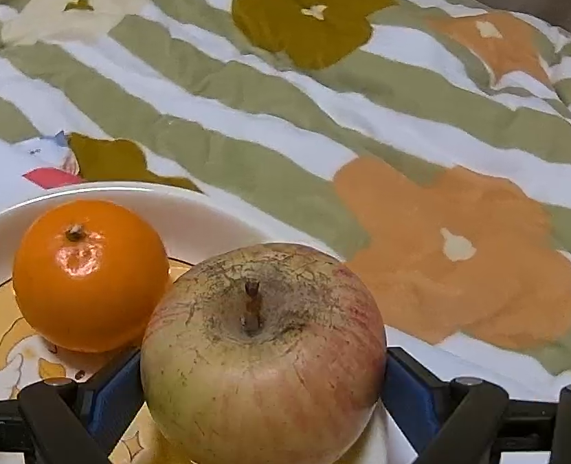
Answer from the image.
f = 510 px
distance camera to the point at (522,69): 77.4 cm
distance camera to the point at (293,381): 10.8 cm
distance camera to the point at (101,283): 16.7 cm
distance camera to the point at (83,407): 9.5 cm
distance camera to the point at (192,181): 53.7 cm
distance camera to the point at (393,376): 11.8 cm
